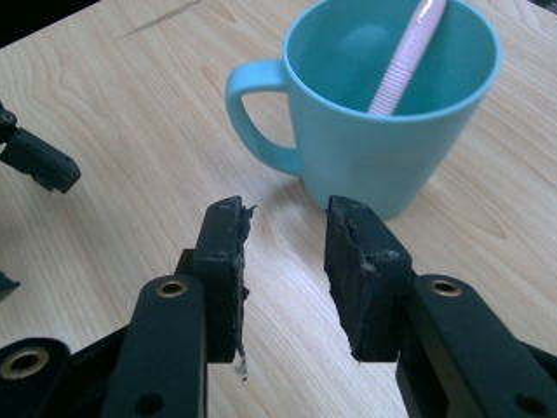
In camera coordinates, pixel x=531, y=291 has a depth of 20.7 cm.
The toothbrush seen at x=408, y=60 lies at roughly 18.2 cm from the camera.
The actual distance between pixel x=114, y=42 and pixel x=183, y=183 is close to 18.0 cm.
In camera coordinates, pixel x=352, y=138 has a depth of 15.7 cm.
